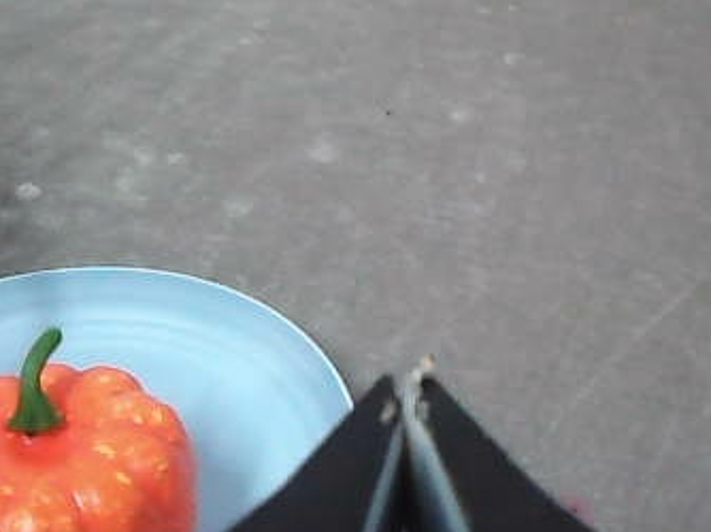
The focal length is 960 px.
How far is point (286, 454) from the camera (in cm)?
33.7
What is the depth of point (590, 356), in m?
0.390
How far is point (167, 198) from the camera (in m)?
0.463
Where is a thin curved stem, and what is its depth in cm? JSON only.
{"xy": [35, 379], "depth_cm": 27.1}
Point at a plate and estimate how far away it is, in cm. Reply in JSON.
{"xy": [243, 369], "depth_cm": 36.4}
